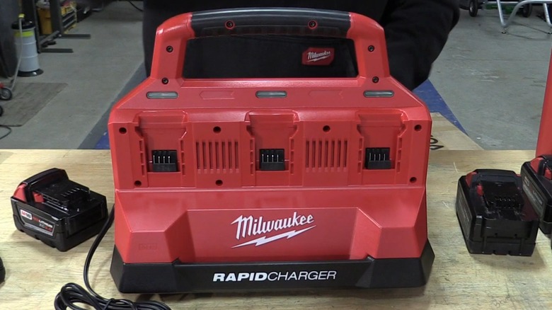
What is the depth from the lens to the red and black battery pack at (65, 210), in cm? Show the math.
Edges: (19, 184), (96, 234)
Real size across the line of sight ≈ 13.2 cm
Size in pixels = √((96 - 19)² + (234 - 184)²) = 92 px
Focal length ≈ 550 px
Distance = focal length × real size / size in pixels = 550 × 13.2 / 92 = 78.9 cm
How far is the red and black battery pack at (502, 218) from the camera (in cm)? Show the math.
Edges: (496, 169), (496, 255)
Real size across the line of sight ≈ 11.7 cm
Size in pixels = 255 - 169 = 86 px
Distance = focal length × real size / size in pixels = 550 × 11.7 / 86 = 74.8 cm
